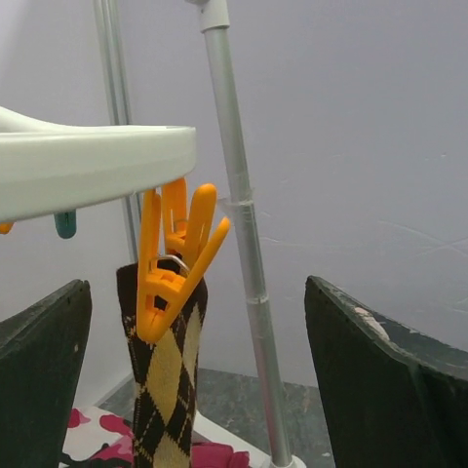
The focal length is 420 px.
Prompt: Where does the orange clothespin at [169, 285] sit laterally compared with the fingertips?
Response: My estimate is 1.1 centimeters to the left.

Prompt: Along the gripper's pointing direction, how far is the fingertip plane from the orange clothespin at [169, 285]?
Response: Something like 0.7 centimeters.

